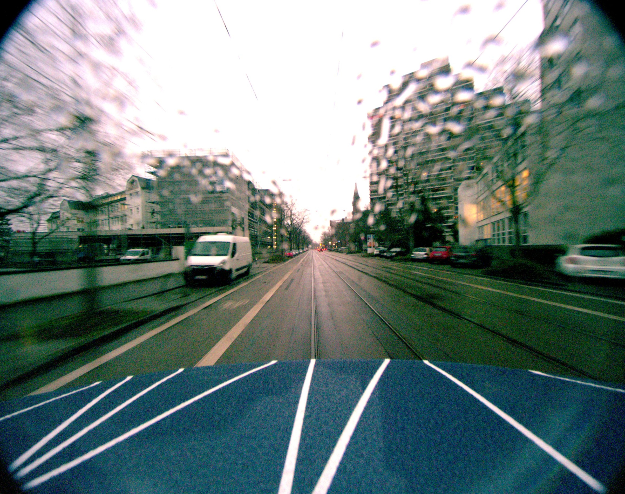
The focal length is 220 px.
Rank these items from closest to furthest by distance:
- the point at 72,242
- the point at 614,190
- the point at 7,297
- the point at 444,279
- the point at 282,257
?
the point at 7,297 → the point at 444,279 → the point at 614,190 → the point at 282,257 → the point at 72,242

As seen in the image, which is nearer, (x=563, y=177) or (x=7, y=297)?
(x=7, y=297)

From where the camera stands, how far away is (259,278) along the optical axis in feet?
42.9

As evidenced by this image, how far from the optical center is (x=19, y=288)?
6.64m

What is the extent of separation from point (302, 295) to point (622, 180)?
25.1 m

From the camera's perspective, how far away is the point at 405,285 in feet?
30.5

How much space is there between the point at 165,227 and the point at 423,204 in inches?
1885

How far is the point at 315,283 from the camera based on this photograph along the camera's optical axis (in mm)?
10501

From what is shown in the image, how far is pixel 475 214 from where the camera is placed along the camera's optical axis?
34.8 m

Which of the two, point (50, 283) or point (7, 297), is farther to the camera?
point (50, 283)

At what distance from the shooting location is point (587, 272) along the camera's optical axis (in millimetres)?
8074

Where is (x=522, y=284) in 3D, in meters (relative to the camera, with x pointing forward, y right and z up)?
(8.93, 8.51, -1.42)

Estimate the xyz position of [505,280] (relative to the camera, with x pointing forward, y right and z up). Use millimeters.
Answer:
(9812, 8561, -1385)

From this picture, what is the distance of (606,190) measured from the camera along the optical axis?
641 inches

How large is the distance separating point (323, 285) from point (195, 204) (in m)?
45.0

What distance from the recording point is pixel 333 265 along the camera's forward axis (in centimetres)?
2030

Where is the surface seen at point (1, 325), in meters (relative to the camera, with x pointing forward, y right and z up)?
(5.22, -7.42, -1.81)

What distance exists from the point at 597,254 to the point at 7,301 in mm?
19333

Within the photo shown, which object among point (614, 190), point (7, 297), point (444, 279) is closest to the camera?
point (7, 297)

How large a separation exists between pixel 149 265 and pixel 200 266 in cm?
457

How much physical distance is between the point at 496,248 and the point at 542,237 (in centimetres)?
515

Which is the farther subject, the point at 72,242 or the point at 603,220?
the point at 72,242

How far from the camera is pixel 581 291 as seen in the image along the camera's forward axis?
7543 mm
